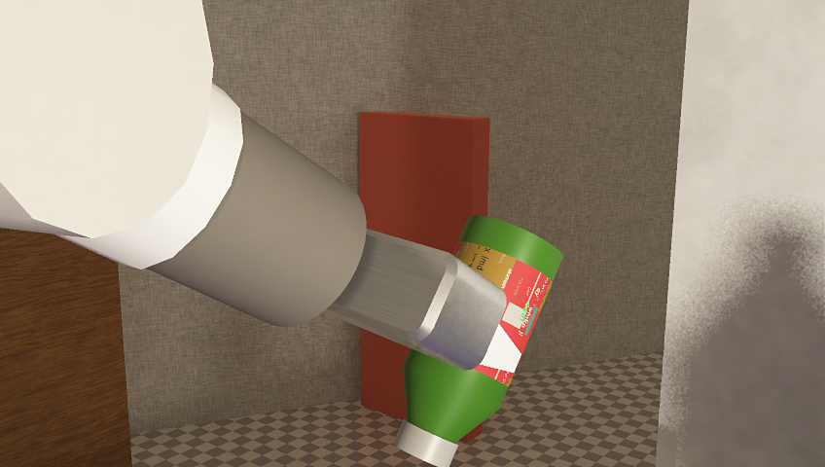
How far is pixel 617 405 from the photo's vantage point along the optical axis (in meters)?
3.251

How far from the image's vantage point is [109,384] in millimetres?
2593

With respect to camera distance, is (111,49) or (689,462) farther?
(689,462)

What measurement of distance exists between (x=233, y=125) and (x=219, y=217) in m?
0.029

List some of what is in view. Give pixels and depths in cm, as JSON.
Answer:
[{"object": "bottle", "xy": [481, 389], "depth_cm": 39.2}]

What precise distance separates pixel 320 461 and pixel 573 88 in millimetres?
1791

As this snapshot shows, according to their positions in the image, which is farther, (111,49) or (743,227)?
(743,227)

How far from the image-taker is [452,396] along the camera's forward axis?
1.280 feet

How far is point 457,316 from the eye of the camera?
29.0 cm

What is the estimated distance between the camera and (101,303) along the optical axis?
253.2 centimetres

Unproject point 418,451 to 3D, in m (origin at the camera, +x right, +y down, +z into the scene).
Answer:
(0.003, 0.105, 0.395)

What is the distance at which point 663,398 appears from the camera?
2.658 ft

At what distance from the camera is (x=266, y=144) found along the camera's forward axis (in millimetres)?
278

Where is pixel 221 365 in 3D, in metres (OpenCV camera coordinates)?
(-0.709, 0.489, 3.055)

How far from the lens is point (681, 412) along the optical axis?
31.53 inches

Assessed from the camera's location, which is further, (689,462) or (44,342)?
(44,342)

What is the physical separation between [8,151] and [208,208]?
0.247 ft

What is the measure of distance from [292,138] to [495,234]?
265.2 centimetres
